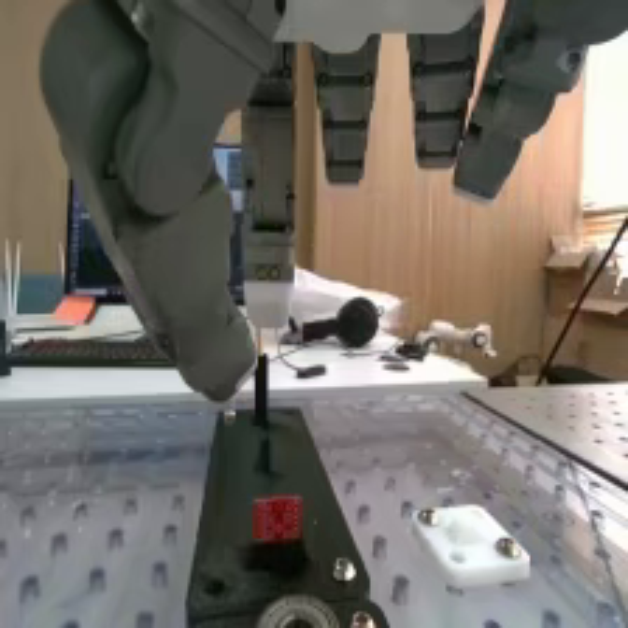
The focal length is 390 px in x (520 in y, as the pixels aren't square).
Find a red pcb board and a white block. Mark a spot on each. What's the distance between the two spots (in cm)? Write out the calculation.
Red pcb board: at (278, 520), depth ~ 16.1 cm
White block: at (475, 548), depth ~ 17.1 cm
Offset in the image plane ~ 8.8 cm
Depth offset = 17.1 - 16.1 = 1.0 cm
Distance = sqrt(offset in the image plane**2 + depth offset**2) = sqrt(8.8**2 + 1.0**2) = 8.9 cm
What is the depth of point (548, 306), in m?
3.059
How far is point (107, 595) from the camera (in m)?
0.152
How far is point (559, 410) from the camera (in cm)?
37.7
